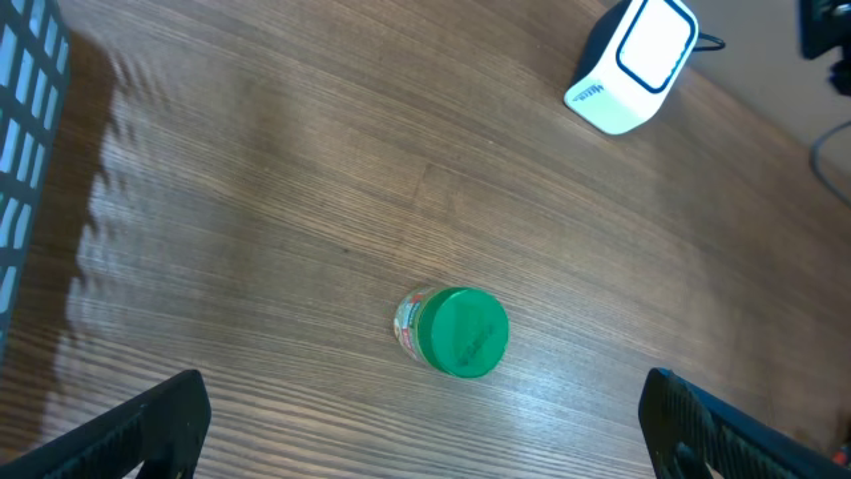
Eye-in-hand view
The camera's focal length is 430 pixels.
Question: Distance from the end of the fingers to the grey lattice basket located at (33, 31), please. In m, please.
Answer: 0.277 meters in a straight line.

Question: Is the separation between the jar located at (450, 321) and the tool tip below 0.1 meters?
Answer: no

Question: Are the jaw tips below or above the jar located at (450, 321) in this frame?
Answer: In the frame, the jaw tips are below the jar located at (450, 321).

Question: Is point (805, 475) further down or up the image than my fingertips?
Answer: In the image, point (805, 475) appears further down.

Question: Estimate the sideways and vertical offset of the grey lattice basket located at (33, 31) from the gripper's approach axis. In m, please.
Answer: You'd move 0.202 meters to the left and 0.072 meters up.

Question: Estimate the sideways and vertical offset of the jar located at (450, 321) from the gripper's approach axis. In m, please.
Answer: The in-plane displacement from the gripper axis to the jar located at (450, 321) amounts to 0.017 meters to the right and 0.116 meters down.

